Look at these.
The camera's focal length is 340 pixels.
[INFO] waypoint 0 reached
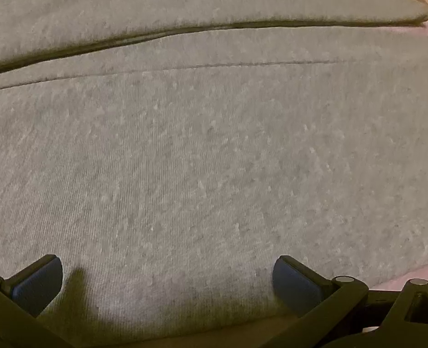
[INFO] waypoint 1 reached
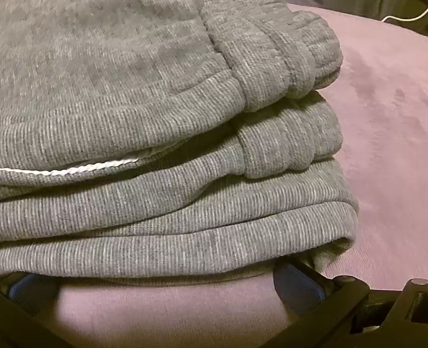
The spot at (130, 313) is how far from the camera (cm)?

about 13.8 cm

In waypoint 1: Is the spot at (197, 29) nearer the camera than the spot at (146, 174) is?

no

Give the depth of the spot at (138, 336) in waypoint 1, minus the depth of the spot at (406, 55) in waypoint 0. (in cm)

-18.8 cm

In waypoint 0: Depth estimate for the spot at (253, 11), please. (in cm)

about 32.8 cm

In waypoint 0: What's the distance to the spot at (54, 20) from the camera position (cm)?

about 28.6 cm

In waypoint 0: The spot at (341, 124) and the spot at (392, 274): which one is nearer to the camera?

the spot at (392, 274)

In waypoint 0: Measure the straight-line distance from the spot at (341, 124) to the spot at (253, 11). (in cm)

about 17.2 cm

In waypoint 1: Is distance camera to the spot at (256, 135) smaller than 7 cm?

no

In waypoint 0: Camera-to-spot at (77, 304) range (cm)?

about 13.4 cm

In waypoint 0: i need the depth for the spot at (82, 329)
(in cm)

about 12.6 cm

